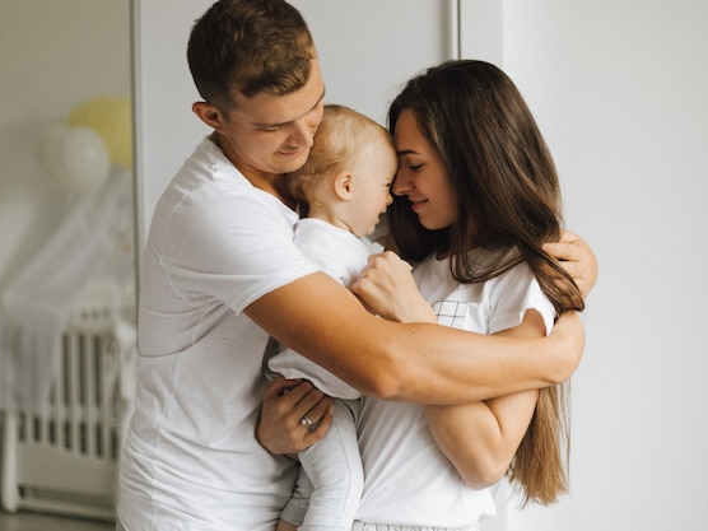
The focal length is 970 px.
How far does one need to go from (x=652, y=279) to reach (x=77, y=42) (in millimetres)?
1732

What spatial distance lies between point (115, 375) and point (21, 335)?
12.1 inches

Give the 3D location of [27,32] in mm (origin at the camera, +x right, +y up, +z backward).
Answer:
(-954, 681, -2833)

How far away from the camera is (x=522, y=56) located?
8.03 feet

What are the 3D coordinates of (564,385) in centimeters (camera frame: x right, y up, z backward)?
(47, -27, -216)

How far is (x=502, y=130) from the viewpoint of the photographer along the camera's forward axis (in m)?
1.75

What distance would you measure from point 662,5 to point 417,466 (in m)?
1.37

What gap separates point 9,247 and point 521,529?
1.65 metres

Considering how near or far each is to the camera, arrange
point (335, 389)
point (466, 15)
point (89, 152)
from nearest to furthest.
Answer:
1. point (335, 389)
2. point (466, 15)
3. point (89, 152)

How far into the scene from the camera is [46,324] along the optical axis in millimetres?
2803

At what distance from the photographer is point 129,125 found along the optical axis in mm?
2759

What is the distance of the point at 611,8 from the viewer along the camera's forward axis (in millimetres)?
2400

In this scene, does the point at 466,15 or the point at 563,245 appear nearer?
the point at 563,245

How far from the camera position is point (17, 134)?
9.35ft

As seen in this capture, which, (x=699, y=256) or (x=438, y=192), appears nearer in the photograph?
(x=438, y=192)

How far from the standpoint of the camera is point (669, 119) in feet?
7.76

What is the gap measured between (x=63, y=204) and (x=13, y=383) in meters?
0.55

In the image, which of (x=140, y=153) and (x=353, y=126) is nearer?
(x=353, y=126)

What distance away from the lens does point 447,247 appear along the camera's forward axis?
1.92 m

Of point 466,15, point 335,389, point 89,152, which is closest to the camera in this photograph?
point 335,389

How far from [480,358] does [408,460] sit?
0.85 ft

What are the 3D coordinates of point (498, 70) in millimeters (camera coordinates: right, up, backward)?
(274, 370, -1828)

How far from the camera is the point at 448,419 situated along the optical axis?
5.25 feet
